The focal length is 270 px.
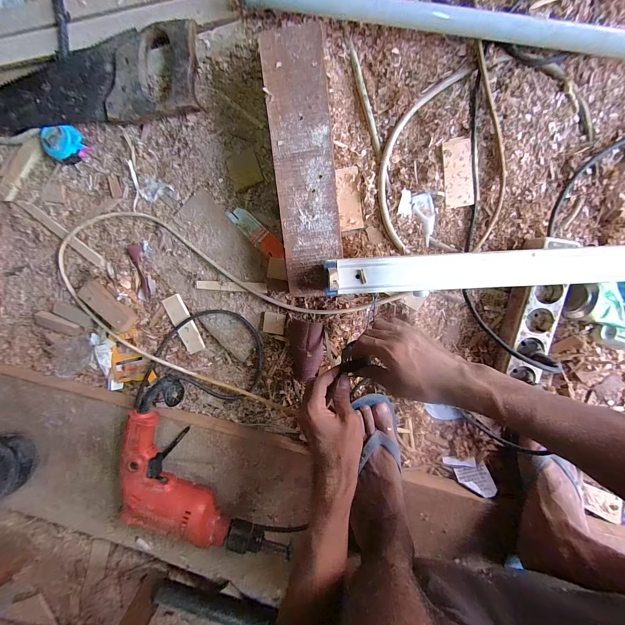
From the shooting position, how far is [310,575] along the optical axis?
27.2cm

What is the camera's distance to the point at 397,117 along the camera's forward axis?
0.413 meters

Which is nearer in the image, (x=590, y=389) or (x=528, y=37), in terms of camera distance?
(x=528, y=37)

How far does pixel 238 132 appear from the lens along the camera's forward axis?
17.81 inches

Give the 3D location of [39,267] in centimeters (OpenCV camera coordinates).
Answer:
(-51.7, -8.5, 51.6)

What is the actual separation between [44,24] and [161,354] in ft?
2.028

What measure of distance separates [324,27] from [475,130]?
27.1cm

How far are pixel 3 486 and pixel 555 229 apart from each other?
1.029 m

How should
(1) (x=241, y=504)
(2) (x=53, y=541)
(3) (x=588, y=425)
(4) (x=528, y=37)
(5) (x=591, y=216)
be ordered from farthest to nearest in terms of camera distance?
(2) (x=53, y=541)
(1) (x=241, y=504)
(5) (x=591, y=216)
(4) (x=528, y=37)
(3) (x=588, y=425)

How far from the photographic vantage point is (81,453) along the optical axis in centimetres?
50.9

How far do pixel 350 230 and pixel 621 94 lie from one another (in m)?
0.418

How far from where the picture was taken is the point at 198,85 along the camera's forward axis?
443 mm

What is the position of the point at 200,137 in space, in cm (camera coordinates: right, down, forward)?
(-18.6, -29.2, 45.3)

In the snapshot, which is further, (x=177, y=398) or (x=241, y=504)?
(x=241, y=504)

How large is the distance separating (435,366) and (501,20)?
17.84 inches

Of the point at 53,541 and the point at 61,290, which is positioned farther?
the point at 53,541

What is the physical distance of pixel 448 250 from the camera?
0.434 metres

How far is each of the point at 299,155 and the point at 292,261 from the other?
0.141 metres

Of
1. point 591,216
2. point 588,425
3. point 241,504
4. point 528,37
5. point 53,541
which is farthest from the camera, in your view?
point 53,541

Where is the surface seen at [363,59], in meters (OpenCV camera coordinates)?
(0.078, -0.384, 0.414)

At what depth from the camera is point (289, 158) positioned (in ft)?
1.204

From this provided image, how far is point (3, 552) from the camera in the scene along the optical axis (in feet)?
1.911

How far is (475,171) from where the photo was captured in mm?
414
